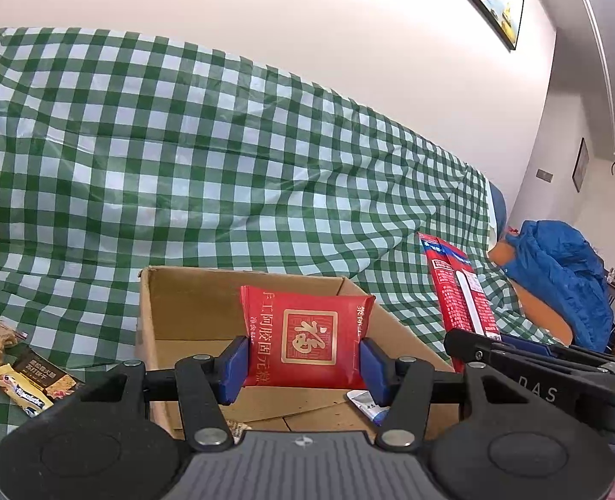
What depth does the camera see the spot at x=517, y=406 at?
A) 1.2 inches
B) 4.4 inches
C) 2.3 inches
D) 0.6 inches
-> C
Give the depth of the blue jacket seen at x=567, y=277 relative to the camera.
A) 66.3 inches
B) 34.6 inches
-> B
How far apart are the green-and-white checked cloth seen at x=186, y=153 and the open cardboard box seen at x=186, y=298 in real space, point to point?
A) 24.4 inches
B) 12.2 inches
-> B
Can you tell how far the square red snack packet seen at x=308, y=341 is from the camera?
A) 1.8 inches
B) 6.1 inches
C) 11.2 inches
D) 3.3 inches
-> B
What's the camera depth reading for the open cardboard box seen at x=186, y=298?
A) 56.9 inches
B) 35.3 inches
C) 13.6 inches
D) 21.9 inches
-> C
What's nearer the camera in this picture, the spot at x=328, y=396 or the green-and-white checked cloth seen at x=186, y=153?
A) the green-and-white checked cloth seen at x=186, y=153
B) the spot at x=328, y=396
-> B
